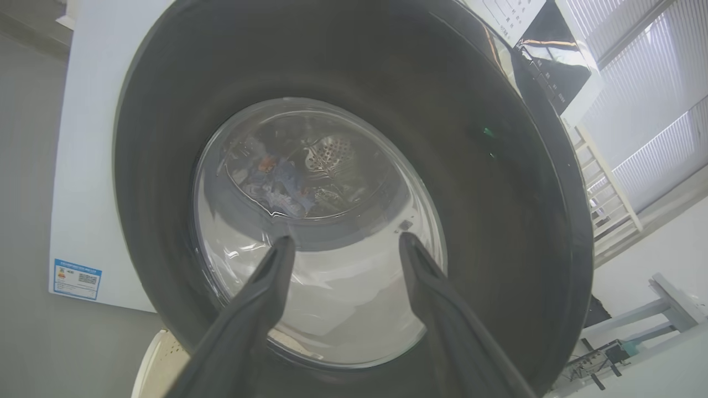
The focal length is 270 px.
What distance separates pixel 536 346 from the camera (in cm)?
18.3

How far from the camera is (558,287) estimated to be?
0.174 metres
